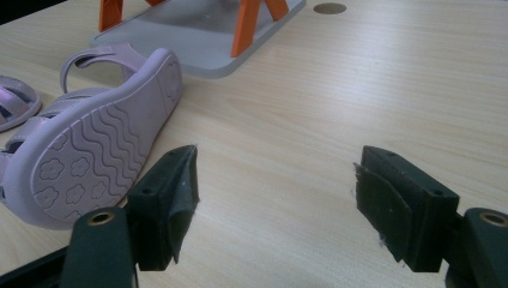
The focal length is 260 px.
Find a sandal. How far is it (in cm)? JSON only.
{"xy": [73, 156], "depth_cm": 13.8}
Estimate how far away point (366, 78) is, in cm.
26.0
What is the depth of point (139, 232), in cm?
6.8
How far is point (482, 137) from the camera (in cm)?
19.7
